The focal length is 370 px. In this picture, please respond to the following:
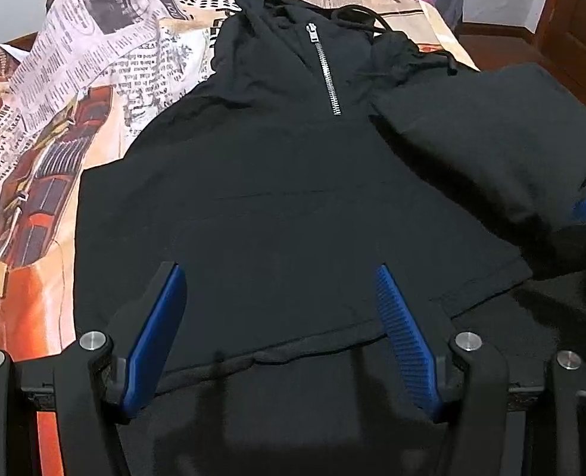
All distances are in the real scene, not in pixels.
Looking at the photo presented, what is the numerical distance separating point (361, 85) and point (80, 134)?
0.33 m

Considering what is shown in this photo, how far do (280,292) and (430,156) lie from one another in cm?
14.4

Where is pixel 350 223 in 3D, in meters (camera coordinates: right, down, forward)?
(0.039, -0.009, 0.247)

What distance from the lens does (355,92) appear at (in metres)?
0.31

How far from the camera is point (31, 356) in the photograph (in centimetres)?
24.1

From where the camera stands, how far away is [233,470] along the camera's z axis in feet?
0.52

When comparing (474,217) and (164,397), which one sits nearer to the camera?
(164,397)

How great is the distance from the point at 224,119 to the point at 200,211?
0.10 meters

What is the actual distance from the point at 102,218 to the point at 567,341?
1.187ft

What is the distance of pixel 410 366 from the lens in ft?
0.28

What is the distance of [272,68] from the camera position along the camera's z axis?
1.034 feet

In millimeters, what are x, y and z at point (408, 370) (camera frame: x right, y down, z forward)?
(29, 35, 88)

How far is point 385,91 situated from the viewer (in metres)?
0.30

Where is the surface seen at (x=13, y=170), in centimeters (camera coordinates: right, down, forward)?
(-34.2, -6.7, 34.8)

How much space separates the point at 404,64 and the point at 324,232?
20.2cm

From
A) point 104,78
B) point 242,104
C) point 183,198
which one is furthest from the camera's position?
point 104,78

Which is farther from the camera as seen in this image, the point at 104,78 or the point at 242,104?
the point at 104,78

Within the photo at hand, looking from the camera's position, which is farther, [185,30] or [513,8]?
[513,8]

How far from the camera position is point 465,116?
243 millimetres

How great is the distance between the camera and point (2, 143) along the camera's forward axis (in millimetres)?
363

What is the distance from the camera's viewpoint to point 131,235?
0.890ft

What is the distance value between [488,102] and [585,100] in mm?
1889

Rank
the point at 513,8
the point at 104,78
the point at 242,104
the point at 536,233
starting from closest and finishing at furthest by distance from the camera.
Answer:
the point at 536,233, the point at 242,104, the point at 104,78, the point at 513,8
